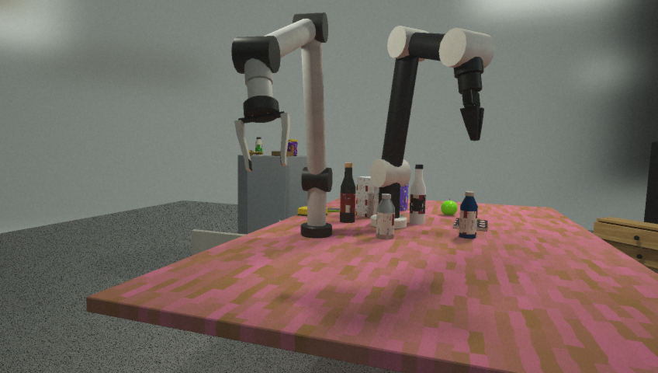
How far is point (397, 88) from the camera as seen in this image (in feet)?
4.52

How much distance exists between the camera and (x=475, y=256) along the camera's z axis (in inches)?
43.07

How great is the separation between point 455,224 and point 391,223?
0.36m

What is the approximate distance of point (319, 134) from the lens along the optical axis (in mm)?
1229

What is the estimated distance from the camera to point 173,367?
181.9 cm

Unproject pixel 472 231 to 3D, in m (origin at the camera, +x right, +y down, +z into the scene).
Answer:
(0.474, 0.147, 1.315)

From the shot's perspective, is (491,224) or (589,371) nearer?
(589,371)

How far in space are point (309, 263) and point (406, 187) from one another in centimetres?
97.9

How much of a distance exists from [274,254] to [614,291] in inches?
30.99

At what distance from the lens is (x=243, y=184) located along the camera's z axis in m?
2.71

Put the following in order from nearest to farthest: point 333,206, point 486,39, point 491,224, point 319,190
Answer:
point 486,39
point 319,190
point 491,224
point 333,206

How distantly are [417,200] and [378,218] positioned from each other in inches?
12.53

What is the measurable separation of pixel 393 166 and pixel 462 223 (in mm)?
306

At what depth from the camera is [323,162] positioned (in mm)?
1265

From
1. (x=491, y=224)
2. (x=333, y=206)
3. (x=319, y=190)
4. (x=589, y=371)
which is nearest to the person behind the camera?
(x=589, y=371)

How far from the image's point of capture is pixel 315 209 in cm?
128.6

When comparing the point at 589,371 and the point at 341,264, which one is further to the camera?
the point at 341,264

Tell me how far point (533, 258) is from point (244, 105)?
860 mm

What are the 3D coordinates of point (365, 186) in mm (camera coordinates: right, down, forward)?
(155, -2, 1683)

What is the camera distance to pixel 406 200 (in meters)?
1.89

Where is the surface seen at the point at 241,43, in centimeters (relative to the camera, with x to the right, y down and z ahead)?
(-19.2, -31.4, 87.6)

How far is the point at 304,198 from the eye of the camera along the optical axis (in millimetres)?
2787
